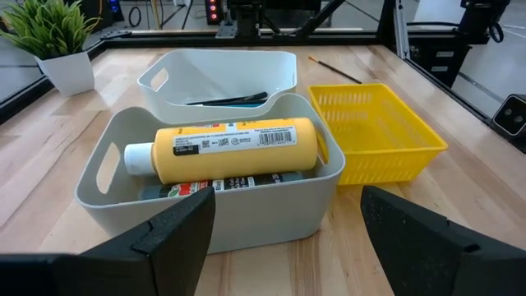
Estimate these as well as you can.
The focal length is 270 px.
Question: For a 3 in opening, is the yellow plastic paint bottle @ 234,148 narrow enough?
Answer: Yes

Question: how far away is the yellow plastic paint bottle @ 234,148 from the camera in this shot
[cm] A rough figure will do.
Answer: 22 cm

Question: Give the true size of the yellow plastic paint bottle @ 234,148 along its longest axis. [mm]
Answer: 163 mm

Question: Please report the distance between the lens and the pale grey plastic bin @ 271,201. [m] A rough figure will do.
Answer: 0.19 m

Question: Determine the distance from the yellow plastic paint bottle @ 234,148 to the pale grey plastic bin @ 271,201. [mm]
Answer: 55 mm

